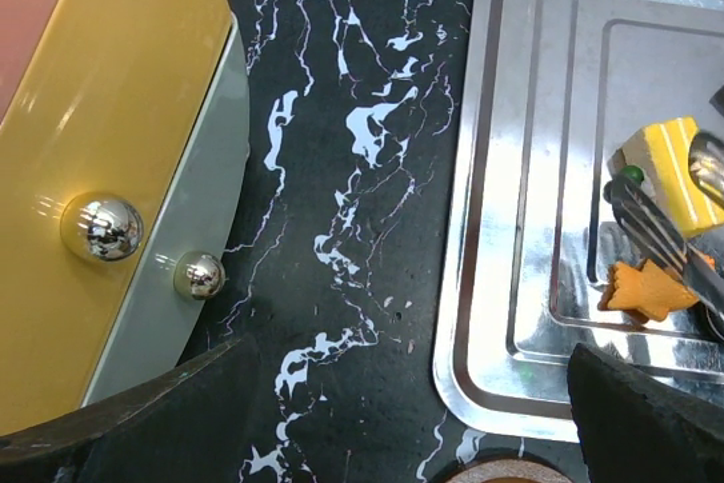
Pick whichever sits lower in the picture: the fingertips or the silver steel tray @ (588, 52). the fingertips
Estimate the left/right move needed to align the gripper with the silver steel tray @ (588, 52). 107 mm right
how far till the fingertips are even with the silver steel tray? approx. 242 mm
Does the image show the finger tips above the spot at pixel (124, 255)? no
